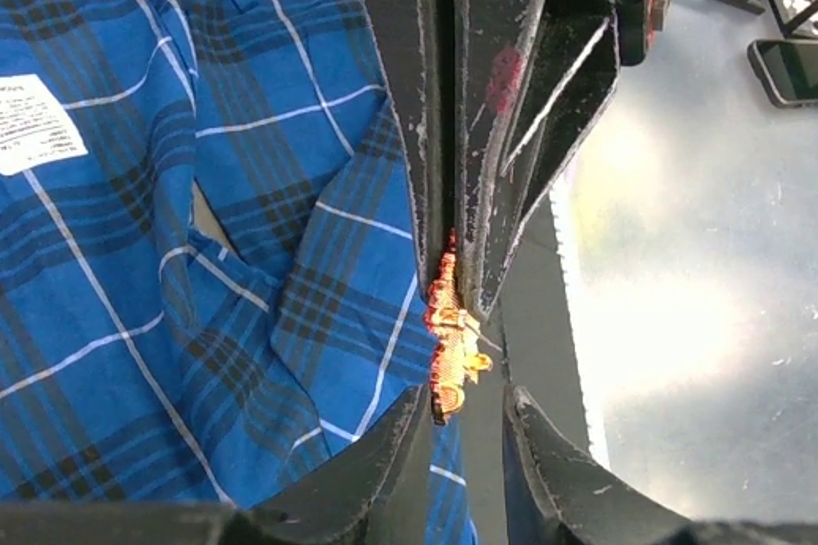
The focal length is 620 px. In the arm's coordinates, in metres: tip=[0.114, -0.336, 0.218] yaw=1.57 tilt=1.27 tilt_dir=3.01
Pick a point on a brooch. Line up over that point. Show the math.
Brooch: at (452, 327)
Going straight down, the gripper lands at: (463, 401)
Gap right in the picture ≈ -0.007 m
Gap up in the picture ≈ 0.014 m
Picture right, in the arm's axes = (cos(yaw), sin(yaw)) = (cos(1.57), sin(1.57)) = (0.001, 1.000)
Picture up, in the arm's axes = (-sin(yaw), cos(yaw)) = (-1.000, 0.001)
Move = gap right × picture right + gap up × picture up = -0.007 × (0.001, 1.000) + 0.014 × (-1.000, 0.001) = (-0.014, -0.007) m
New position = tip + move = (0.114, -0.336) + (-0.014, -0.007) = (0.100, -0.343) m
Distance to move = √((-0.014)² + (-0.007)²) = 0.016 m
Lined up before the move (within 0.02 m)? 0.016 < 0.02, so yes
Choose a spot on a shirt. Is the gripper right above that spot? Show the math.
Shirt: at (183, 256)
Going straight down, the gripper lands at: (463, 401)
Gap right in the picture ≈ -0.081 m
Gap up in the picture ≈ 0.098 m
Picture right, in the arm's axes = (cos(yaw), sin(yaw)) = (cos(1.57), sin(1.57)) = (0.001, 1.000)
Picture up, in the arm's axes = (-sin(yaw), cos(yaw)) = (-1.000, 0.001)
Move = gap right × picture right + gap up × picture up = -0.081 × (0.001, 1.000) + 0.098 × (-1.000, 0.001) = (-0.098, -0.081) m
New position = tip + move = (0.114, -0.336) + (-0.098, -0.081) = (0.016, -0.417) m
Distance to move = √((-0.098)² + (-0.081)²) = 0.127 m
Lined up (within 0.02 m)? 0.127 ≥ 0.02, so no
